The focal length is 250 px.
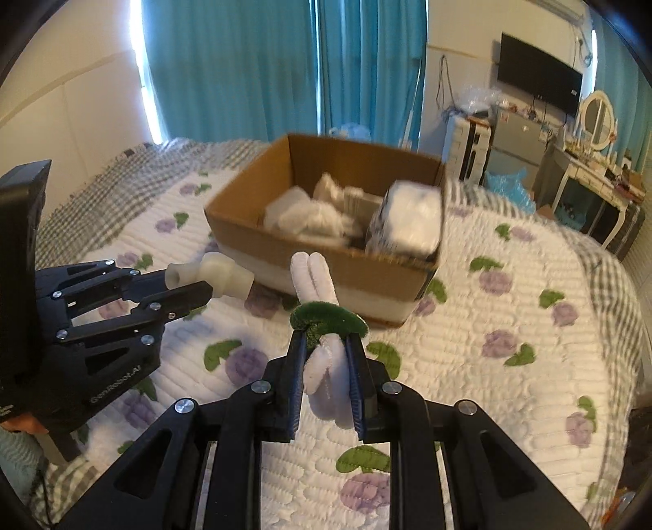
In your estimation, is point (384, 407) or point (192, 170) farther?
point (192, 170)

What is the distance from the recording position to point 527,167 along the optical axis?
1.166 meters

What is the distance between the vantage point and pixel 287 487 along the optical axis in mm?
155

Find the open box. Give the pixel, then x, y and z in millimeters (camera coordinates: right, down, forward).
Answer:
[366,277], at (33, 2, 199)

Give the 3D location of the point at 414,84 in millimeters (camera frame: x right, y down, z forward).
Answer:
(716, -1522, 1497)

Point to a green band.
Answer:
(322, 322)

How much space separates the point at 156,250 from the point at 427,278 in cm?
37.8

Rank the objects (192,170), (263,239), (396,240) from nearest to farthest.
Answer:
(396,240)
(263,239)
(192,170)

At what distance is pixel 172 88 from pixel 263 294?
1158 millimetres

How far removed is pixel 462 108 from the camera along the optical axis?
122.2 centimetres

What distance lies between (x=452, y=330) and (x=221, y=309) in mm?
268

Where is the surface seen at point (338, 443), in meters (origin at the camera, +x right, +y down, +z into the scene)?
(0.011, 0.143, 0.179)

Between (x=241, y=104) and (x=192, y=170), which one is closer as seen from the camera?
(x=192, y=170)

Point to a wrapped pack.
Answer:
(411, 222)

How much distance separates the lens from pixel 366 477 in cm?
15.9

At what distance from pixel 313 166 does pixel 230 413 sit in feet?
1.124

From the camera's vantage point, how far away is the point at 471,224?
0.345 metres

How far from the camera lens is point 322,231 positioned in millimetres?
279

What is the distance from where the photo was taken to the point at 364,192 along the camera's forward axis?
1.134 ft

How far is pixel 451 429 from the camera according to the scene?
0.058 meters
